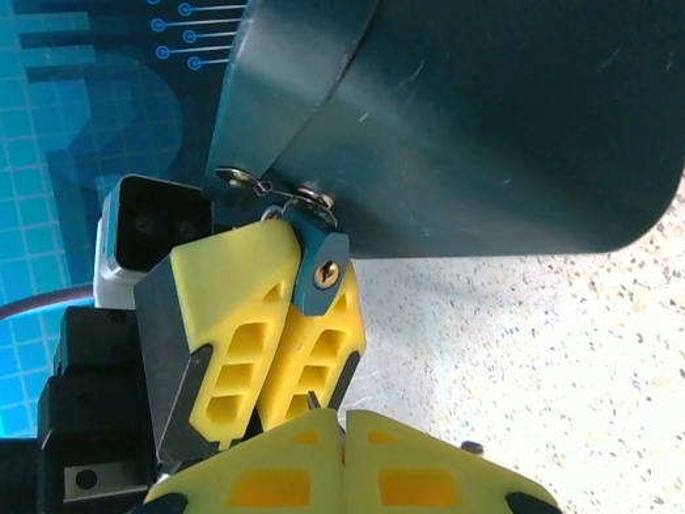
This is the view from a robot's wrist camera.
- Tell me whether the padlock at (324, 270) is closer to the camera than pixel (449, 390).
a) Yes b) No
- a
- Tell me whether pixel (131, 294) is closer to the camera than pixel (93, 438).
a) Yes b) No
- b
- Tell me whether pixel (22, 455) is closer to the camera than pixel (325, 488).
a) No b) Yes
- a
